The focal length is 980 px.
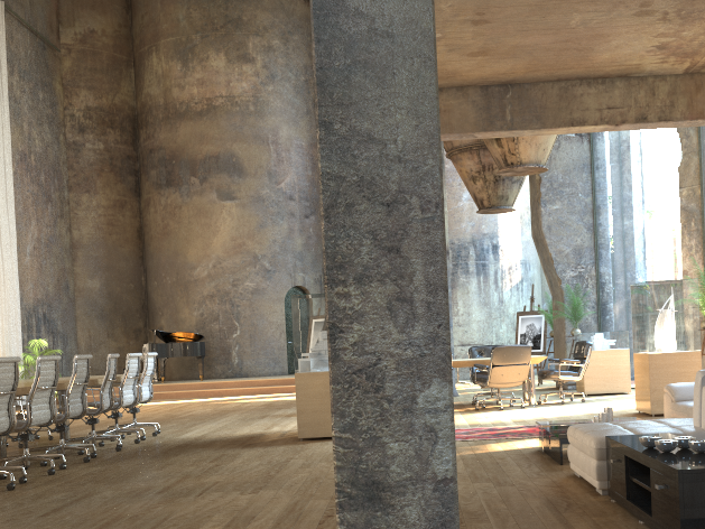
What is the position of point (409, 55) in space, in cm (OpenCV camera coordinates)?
(21, -75, 364)

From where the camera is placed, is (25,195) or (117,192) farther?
(117,192)

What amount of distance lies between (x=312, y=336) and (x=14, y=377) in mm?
44422

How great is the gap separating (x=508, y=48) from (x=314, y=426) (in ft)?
14.1

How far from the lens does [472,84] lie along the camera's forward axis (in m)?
11.3

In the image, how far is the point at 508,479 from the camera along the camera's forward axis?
6.66 metres

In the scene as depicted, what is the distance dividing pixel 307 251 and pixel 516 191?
7105mm

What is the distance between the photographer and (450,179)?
24841mm

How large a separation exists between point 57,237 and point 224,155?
180 inches

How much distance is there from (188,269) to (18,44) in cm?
645

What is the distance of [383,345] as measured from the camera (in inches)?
140

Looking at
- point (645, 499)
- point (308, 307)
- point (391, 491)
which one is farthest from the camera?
point (308, 307)

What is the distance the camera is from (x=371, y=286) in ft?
11.7

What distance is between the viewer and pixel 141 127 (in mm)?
26650

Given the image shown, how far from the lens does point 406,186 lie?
3601 millimetres

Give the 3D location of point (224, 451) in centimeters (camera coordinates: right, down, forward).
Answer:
(-127, 185, 965)

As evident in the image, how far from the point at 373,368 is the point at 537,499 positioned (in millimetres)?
2628

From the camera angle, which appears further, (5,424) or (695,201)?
(695,201)

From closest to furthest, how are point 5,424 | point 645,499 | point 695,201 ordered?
point 645,499
point 5,424
point 695,201

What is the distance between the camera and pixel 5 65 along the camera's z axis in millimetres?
21759

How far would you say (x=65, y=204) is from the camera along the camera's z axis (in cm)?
2528

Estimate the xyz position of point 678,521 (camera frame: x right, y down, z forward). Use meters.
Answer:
(1.41, 1.10, 4.12)

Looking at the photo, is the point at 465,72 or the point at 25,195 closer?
the point at 465,72
